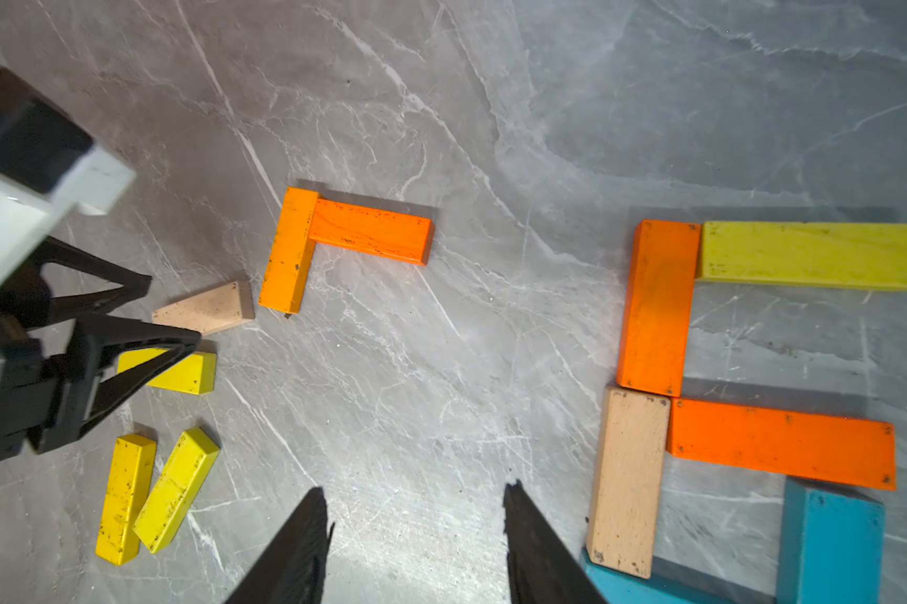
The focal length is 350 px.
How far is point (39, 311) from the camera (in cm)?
17.7
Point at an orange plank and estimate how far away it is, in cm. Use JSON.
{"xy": [764, 430], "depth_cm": 17.8}
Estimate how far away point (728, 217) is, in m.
0.204
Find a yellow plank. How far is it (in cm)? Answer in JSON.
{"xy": [788, 253], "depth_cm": 18.2}
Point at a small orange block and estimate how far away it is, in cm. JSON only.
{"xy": [387, 234], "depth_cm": 24.7}
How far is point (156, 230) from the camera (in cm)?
32.6
